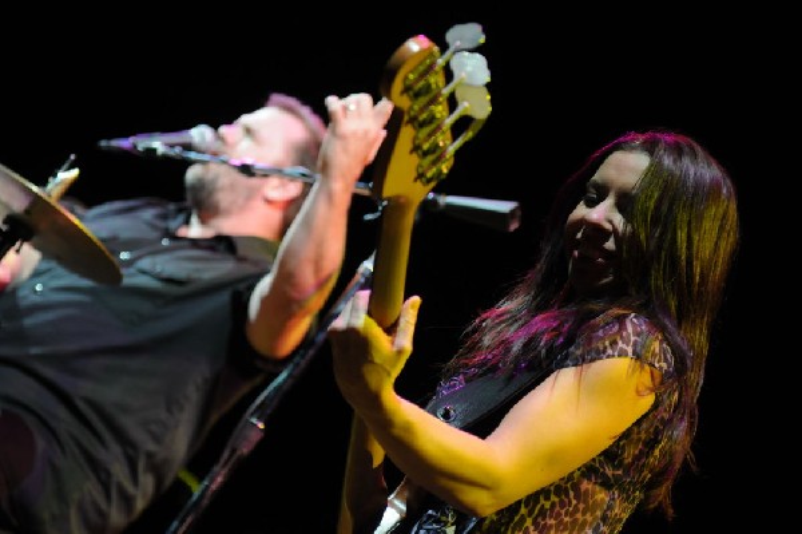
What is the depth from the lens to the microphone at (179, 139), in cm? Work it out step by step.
Edges: (100, 141), (218, 140)
Real size across the view ≈ 20.0 cm
Size in pixels = √((218 - 100)² + (141 - 140)²) = 118 px
Focal length ≈ 1940 px
Distance = focal length · real size / size in pixels = 1940 · 20.0 / 118 = 328.8 cm
